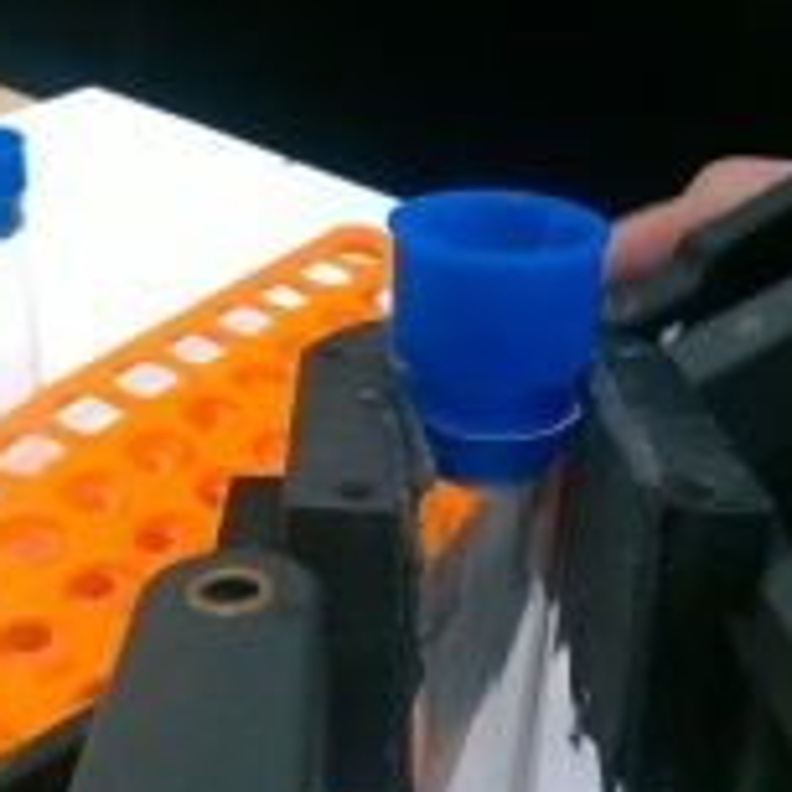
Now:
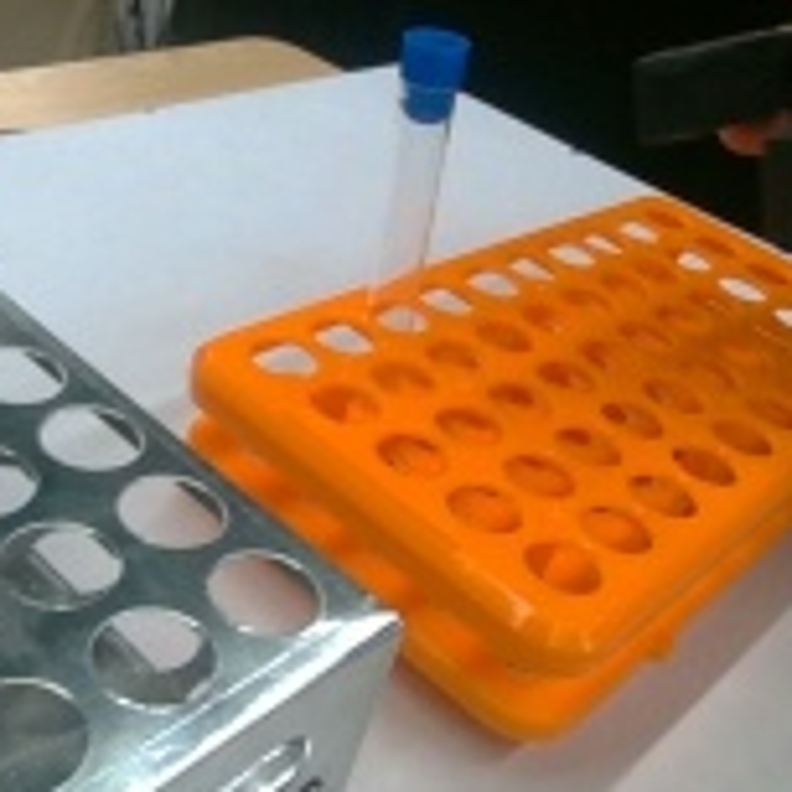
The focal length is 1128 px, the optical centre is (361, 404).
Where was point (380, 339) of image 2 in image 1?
[1, 486]
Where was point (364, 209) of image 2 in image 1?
[43, 275]
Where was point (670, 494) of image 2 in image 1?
hidden
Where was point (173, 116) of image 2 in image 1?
out of view
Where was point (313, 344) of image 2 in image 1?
out of view
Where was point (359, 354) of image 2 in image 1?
out of view
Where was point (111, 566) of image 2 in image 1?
out of view
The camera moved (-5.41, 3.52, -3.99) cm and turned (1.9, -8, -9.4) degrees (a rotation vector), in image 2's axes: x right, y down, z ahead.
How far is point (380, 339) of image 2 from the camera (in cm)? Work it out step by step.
In image 1: (1, 486)
Lens distortion: small
Corrected for the turn = (1, 486) rotated by (-1.9, 8, 9.4) degrees = (156, 475)
Shift in x = 156 − 380 = -224 px
Pixels from centre = 156 − 361 = -205 px
Depth = (focal length × move right − pixels from centre × move ahead) ÷ shift = (1128 × (-5.41) − (-205) × (-3.99)) ÷ (-224) = (-6102.48 − 817.95) ÷ (-224) = -6920.43 ÷ (-224) = 30.9 cm
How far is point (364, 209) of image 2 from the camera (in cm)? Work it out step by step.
In image 1: (43, 275)
Lens distortion: small
Corrected for the turn = (43, 275) rotated by (-1.9, 8, 9.4) degrees = (229, 280)
Shift in x = 229 − 364 = -135 px
Pixels from centre = 229 − 361 = -132 px
Depth = (focal length × move right − pixels from centre × move ahead) ÷ shift = (1128 × (-5.41) − (-132) × (-3.99)) ÷ (-135) = (-6102.48 − 526.68) ÷ (-135) = -6629.16 ÷ (-135) = 49.1 cm
